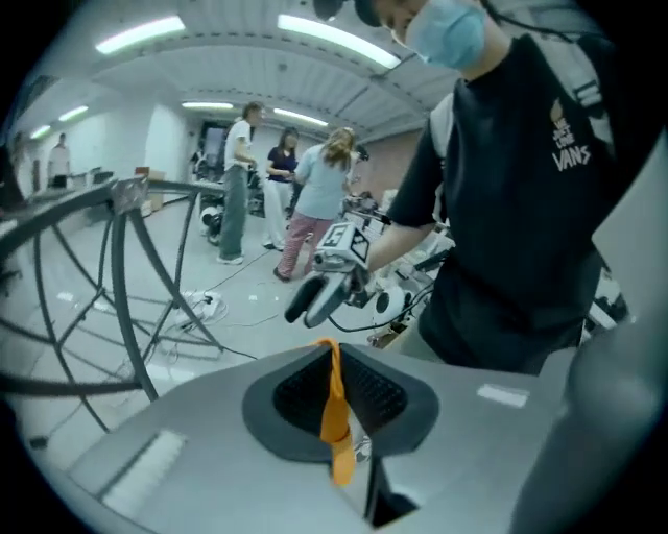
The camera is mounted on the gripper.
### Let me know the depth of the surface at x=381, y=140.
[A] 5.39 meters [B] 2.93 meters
[B] 2.93 meters

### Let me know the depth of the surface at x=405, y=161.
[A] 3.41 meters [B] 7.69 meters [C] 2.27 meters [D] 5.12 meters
[C] 2.27 meters

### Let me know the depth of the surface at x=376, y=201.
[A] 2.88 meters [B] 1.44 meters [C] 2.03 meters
[A] 2.88 meters

